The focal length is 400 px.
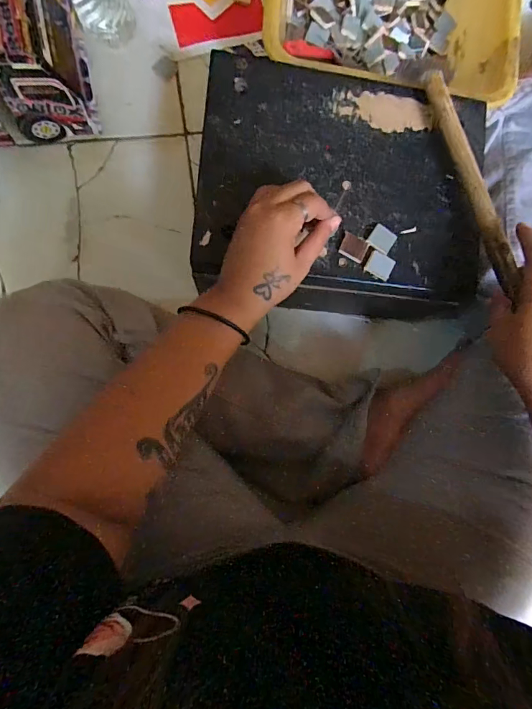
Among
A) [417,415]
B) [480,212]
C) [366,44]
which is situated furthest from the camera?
[366,44]

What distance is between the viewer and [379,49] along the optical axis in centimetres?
47.7

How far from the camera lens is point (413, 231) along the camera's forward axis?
38.3 centimetres

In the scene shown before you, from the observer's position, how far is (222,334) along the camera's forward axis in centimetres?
32.4

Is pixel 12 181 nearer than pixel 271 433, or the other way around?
pixel 271 433

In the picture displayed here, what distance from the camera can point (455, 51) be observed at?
0.510 metres

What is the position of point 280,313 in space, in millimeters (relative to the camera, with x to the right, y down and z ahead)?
(20, -52, 512)

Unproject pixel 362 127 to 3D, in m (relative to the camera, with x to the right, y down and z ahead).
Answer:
(0.095, -0.220, 0.390)

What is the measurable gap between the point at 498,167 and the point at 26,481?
0.572 metres

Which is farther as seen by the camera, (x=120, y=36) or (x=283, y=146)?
(x=120, y=36)

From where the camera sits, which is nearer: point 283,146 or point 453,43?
point 283,146

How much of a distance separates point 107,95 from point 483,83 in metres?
0.443

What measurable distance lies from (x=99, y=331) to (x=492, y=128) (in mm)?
524

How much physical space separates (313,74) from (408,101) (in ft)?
0.317

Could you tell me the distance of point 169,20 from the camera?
521mm

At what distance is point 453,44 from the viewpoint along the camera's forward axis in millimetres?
513

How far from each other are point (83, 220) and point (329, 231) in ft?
1.054

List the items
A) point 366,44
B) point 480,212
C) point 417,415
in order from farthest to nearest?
point 366,44 → point 417,415 → point 480,212

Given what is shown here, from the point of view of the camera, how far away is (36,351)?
0.345m

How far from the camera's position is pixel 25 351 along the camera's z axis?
344mm

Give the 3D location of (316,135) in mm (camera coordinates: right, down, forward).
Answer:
(50, -209, 384)

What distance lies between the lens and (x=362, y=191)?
0.386 meters

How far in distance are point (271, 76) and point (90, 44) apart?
0.891 ft
